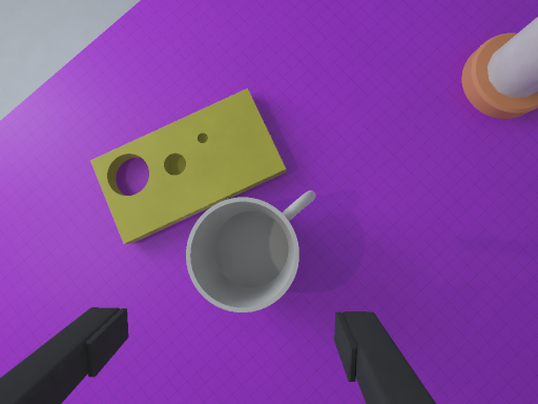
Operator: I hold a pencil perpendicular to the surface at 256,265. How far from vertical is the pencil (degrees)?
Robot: 0 degrees.
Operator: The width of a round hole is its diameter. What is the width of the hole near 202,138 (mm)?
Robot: 12 millimeters.
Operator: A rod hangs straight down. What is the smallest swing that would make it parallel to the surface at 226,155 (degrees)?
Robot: 90 degrees.
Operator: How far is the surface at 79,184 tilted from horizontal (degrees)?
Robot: 0 degrees.
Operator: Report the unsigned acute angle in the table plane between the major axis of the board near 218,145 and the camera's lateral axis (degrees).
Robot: 25 degrees.
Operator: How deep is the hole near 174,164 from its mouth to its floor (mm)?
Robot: 14 millimeters.
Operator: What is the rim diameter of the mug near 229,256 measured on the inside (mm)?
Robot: 89 millimeters.
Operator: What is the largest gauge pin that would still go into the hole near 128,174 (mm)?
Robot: 47 millimeters.
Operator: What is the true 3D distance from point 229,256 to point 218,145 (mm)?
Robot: 121 millimeters.
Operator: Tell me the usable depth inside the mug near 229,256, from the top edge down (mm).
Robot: 76 millimeters.
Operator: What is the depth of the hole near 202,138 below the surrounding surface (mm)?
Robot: 7 millimeters.
